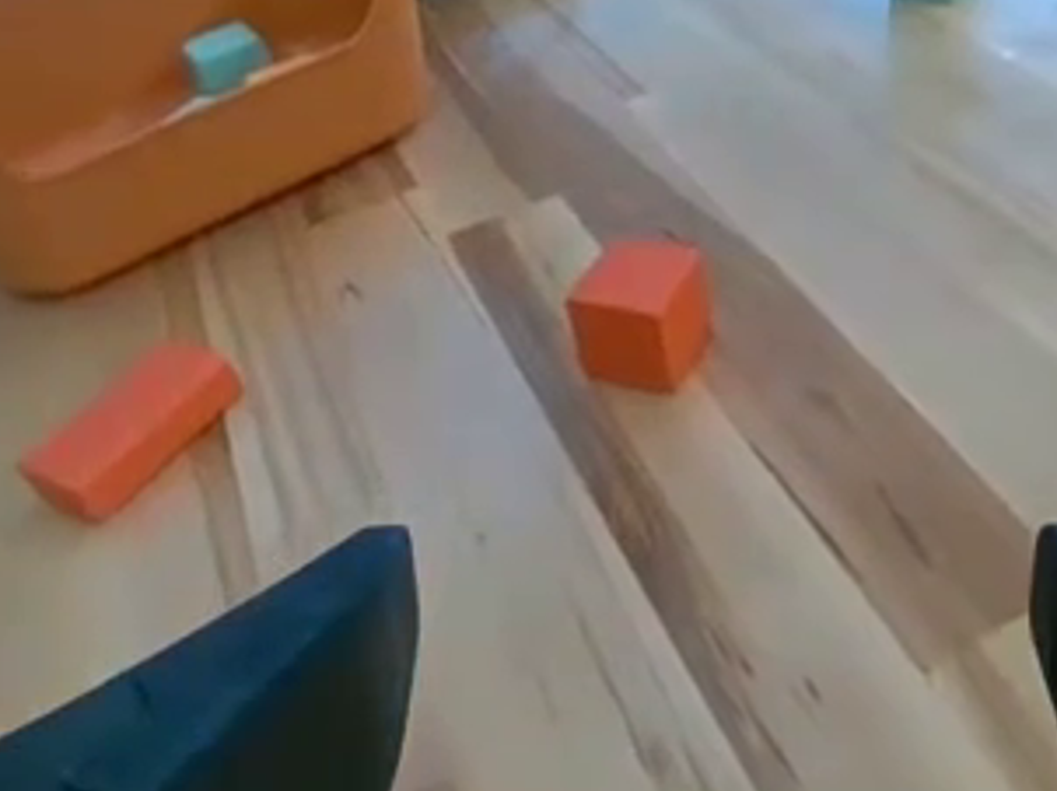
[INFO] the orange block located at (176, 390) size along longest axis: 6.3 cm
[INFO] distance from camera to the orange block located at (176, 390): 34.0 cm
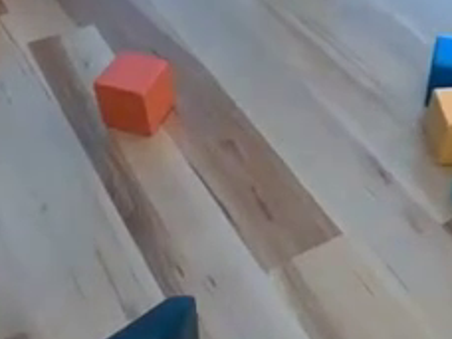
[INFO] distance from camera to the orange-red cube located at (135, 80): 33.5 cm
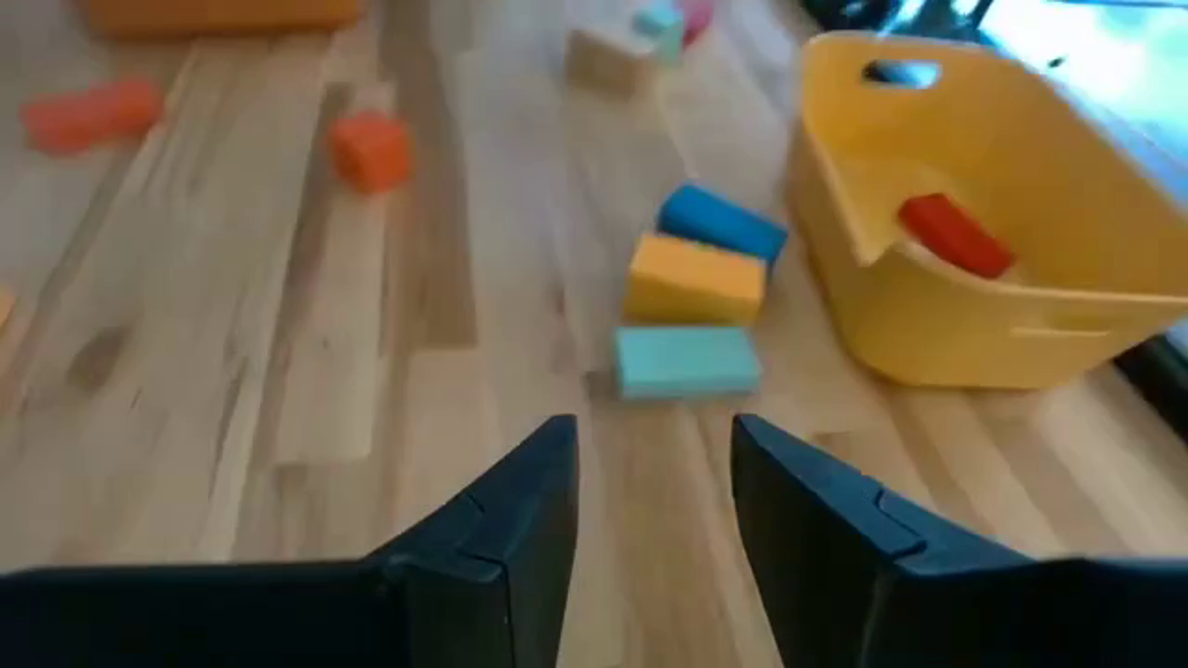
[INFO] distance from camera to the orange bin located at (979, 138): 37.0 cm
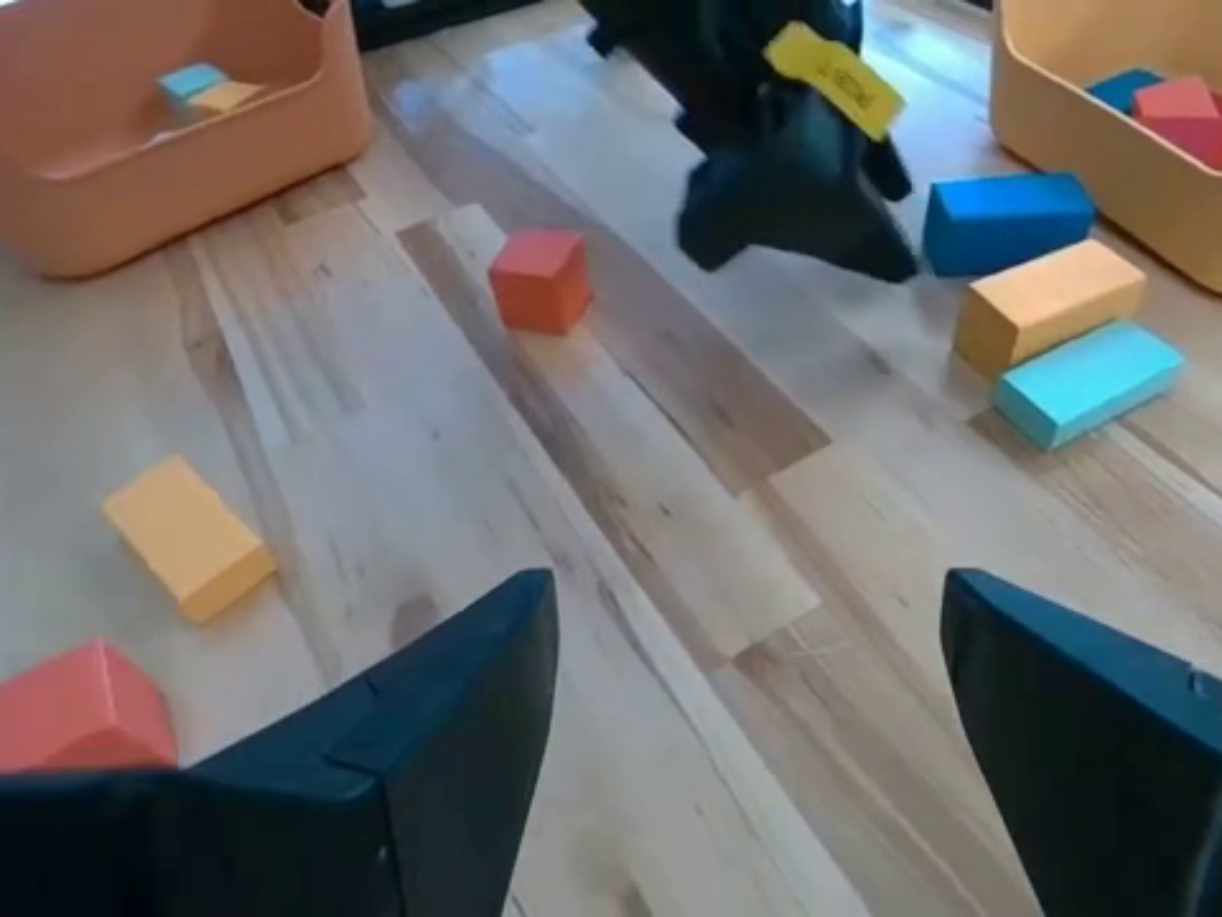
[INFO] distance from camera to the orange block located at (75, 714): 20.8 cm
